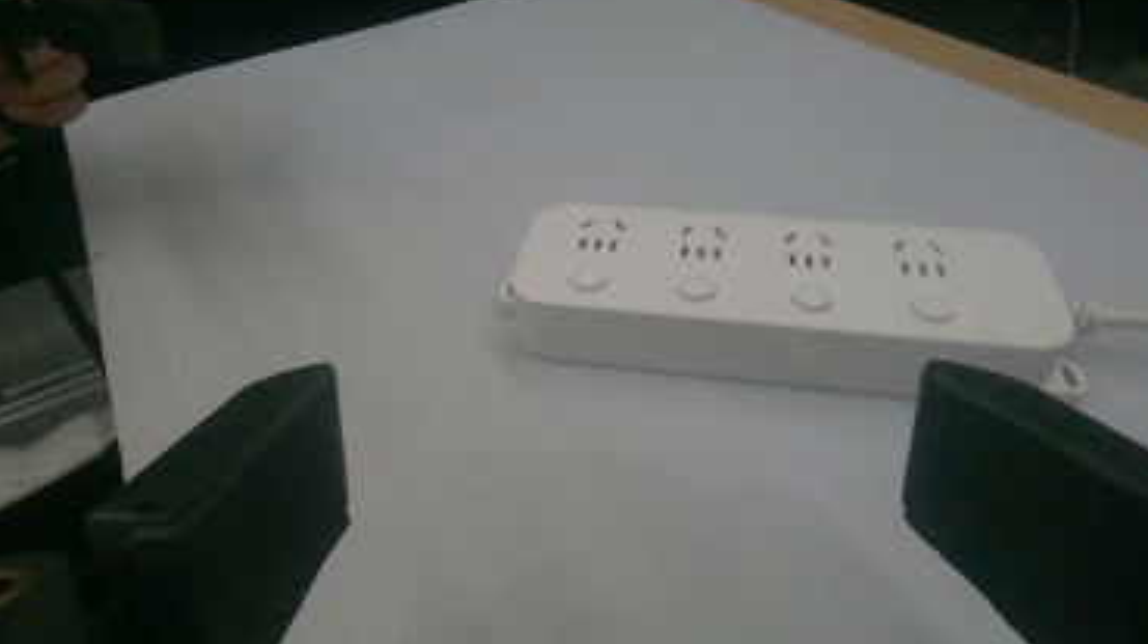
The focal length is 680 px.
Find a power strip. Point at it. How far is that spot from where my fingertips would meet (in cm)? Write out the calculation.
Where the fingertips would meet: at (606, 390), depth ≈ 11.2 cm
Power strip: at (813, 303), depth ≈ 24.7 cm
Forward = object depth − fingertip depth = 24.7 − 11.2 = 13.5 cm
Right of the fingertips ≈ 8.6 cm
Down from the fingertips ≈ -2.4 cm
Total distance = √(forward² + right² + down²) = √(13.5² + 8.6² + (-2.4)²) = 16.2 cm
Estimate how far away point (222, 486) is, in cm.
6.5
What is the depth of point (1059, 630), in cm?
7.2
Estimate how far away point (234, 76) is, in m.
0.502
